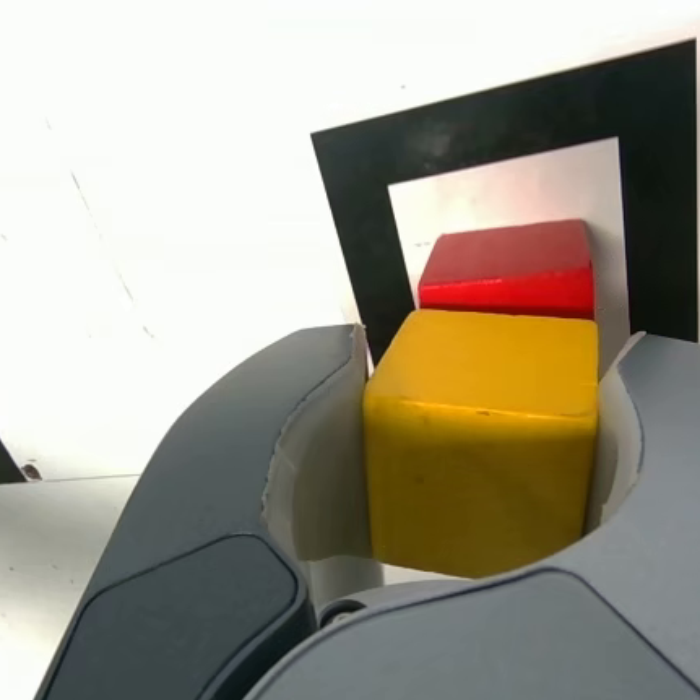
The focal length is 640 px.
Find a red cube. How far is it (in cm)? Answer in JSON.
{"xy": [525, 268], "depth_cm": 14.4}
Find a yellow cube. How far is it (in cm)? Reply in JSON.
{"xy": [481, 406], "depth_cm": 10.5}
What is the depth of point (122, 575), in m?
0.07
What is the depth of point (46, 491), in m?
0.28
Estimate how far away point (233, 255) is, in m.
0.20
